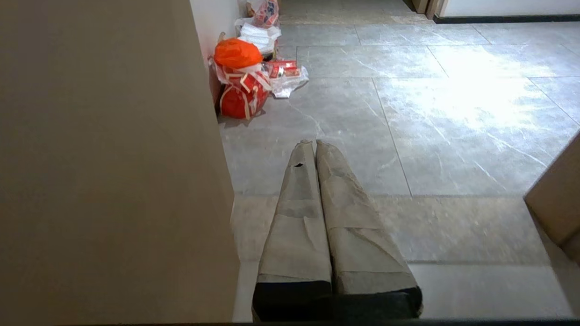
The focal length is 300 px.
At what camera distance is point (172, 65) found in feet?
1.50

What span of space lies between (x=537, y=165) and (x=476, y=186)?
28.7 centimetres

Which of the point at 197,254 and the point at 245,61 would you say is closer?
the point at 197,254

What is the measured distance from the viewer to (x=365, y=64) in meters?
1.73

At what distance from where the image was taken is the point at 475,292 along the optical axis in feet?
2.62

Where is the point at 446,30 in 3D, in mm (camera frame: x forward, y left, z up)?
(2080, -1072, 910)

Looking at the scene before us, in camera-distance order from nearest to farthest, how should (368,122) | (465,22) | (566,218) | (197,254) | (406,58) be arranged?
(197,254)
(566,218)
(368,122)
(406,58)
(465,22)

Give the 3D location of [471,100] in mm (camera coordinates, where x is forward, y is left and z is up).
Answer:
(1454, -871, 298)

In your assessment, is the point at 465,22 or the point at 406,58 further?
the point at 465,22

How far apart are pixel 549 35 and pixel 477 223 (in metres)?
1.82

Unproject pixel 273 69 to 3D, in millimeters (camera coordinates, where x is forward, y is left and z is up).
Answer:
(1516, 83, 466)

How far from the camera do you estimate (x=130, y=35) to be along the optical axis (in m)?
0.33

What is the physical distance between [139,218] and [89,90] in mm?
146

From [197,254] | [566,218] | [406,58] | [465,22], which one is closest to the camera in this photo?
[197,254]

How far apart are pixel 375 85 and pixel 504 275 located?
3.371 feet

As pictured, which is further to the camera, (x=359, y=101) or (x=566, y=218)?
(x=359, y=101)

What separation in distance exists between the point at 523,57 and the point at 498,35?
32.9cm

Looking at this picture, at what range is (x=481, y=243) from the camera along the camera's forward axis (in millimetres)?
905

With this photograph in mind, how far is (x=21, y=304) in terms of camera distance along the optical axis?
190 mm

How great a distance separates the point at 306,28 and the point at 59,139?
84.83 inches

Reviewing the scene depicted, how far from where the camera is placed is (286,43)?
1.97 meters

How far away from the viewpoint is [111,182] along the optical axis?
0.29m

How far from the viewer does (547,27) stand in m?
2.08
